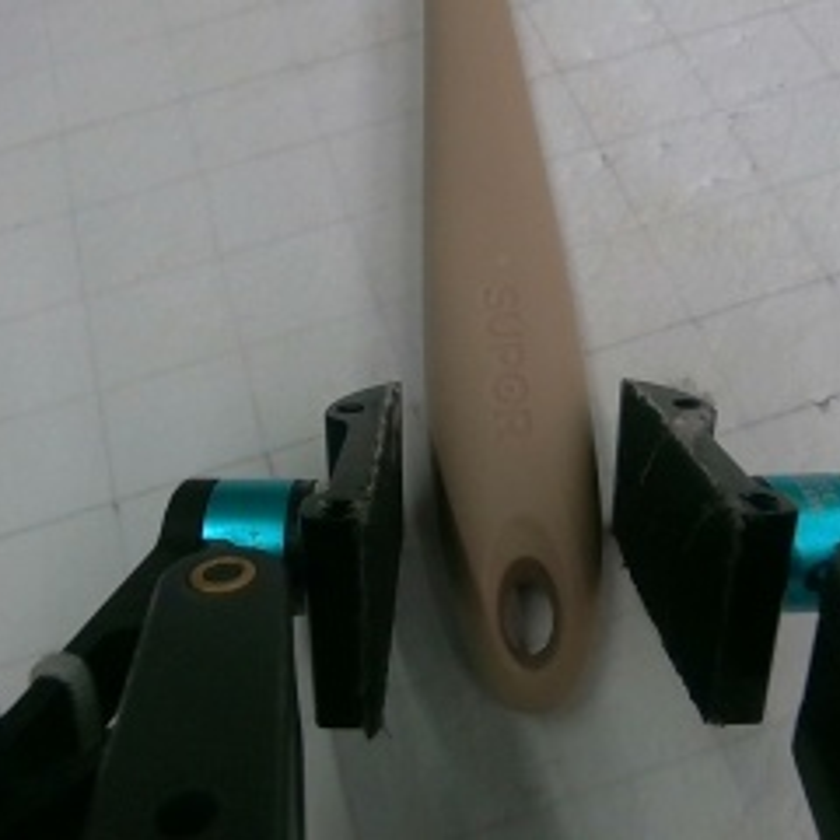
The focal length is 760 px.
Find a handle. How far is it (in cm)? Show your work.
Position in the image: (502, 355)
Edge pixels: (428, 362), (578, 344)
Span in the image = sqrt((578 - 428)**2 + (362 - 344)**2) = 151 px
Physical span ~ 1.9 cm
Depth = focal length * physical span / span in the image = 760 * 1.9 / 151 = 9.6 cm
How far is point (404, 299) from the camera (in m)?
0.128
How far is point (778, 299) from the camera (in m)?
0.123
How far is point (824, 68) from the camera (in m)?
0.142
